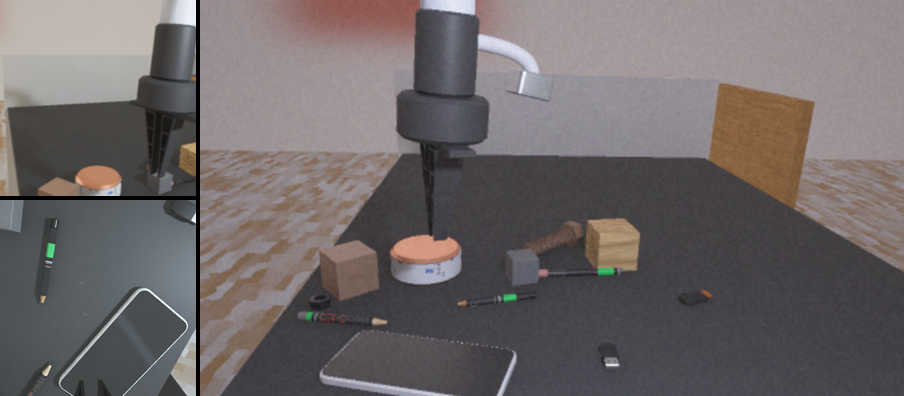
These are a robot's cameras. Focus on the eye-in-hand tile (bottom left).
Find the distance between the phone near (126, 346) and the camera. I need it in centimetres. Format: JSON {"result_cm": 24.6}
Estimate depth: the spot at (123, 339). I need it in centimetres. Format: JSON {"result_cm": 24.3}
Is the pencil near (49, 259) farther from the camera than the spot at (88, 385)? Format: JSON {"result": false}
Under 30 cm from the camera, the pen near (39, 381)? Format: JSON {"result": true}
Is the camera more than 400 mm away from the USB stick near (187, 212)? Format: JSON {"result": false}
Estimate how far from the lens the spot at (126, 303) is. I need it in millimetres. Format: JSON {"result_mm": 236}
